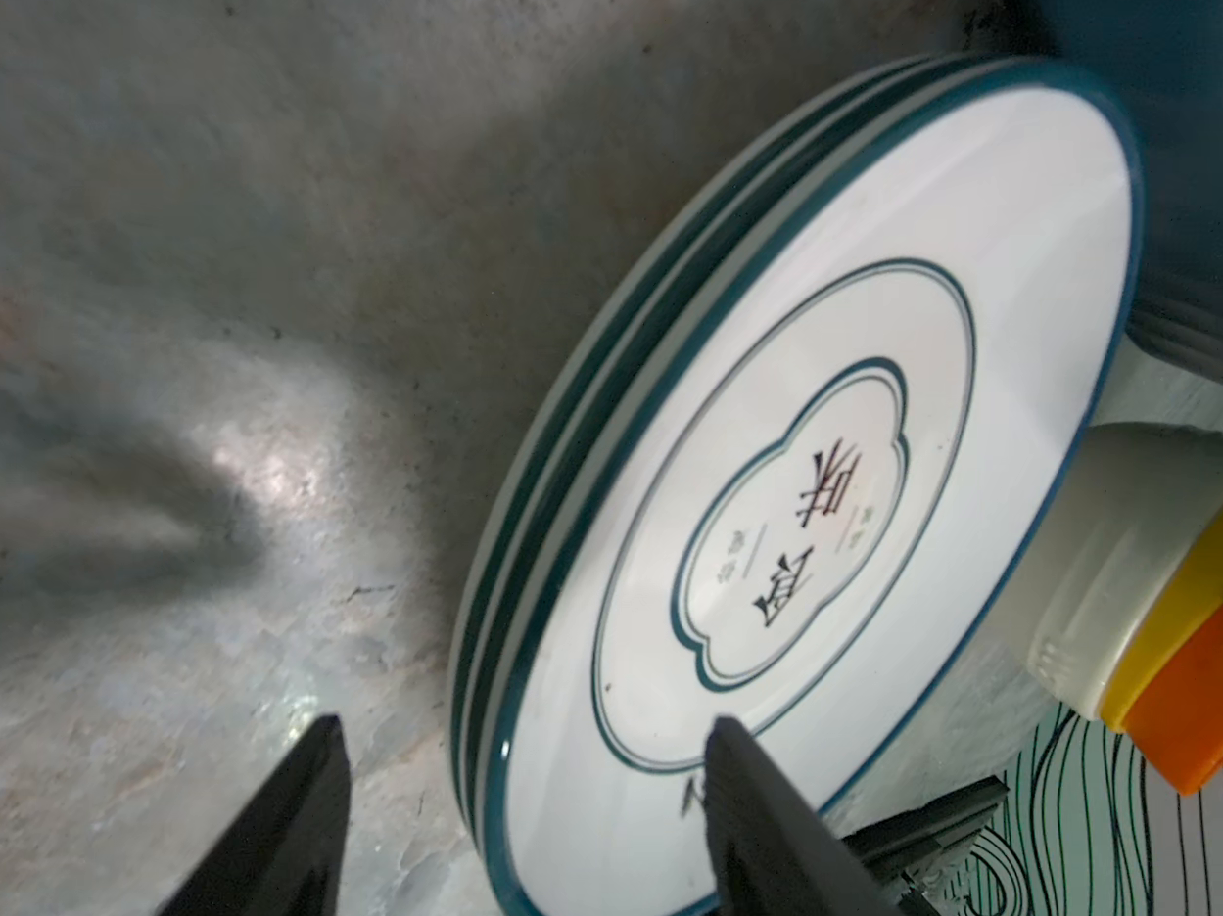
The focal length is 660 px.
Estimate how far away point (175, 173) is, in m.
0.08
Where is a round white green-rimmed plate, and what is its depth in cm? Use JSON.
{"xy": [901, 326], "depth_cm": 14.9}
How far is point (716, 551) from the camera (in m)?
0.14
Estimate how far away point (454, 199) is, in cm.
10.1
